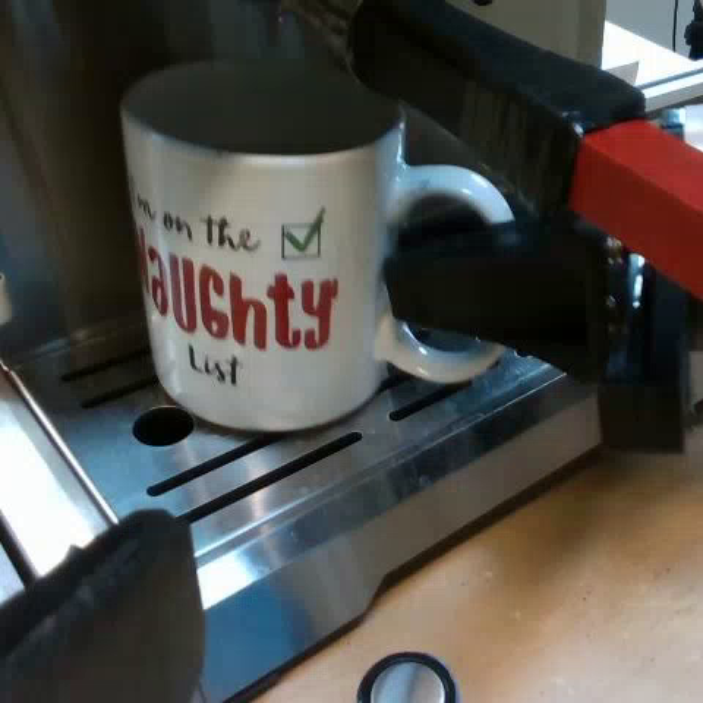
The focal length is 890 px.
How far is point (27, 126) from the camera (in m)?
0.263
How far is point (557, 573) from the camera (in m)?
0.330
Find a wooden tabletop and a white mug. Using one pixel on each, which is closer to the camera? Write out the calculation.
Wooden tabletop: pixel (615, 586), depth ≈ 32.8 cm
White mug: pixel (264, 249), depth ≈ 24.9 cm
Comparison: 24.9 < 32.8
Answer: white mug
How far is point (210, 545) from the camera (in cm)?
25.4
